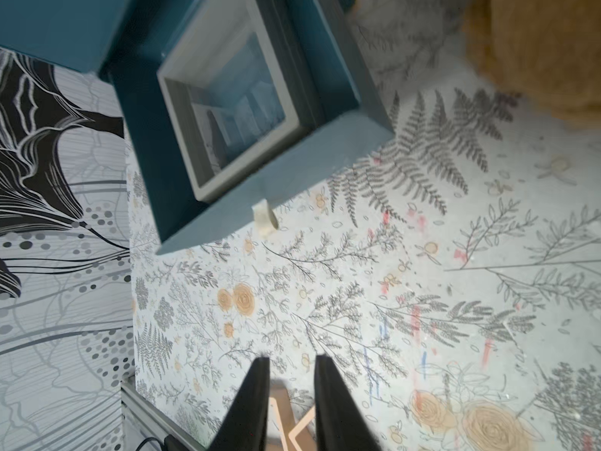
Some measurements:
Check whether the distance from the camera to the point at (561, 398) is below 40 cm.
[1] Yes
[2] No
1
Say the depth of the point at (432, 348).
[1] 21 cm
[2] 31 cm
1
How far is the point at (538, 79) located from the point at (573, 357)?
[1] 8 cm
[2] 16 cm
2
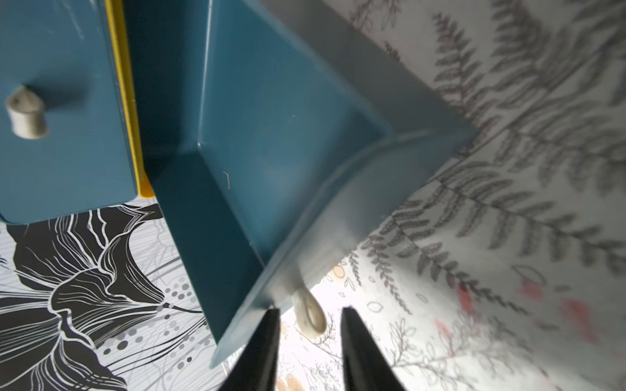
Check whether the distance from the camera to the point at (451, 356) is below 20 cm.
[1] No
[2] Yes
2
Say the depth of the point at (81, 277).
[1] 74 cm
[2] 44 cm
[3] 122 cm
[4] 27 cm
2
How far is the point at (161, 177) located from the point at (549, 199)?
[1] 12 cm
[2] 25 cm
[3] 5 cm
2
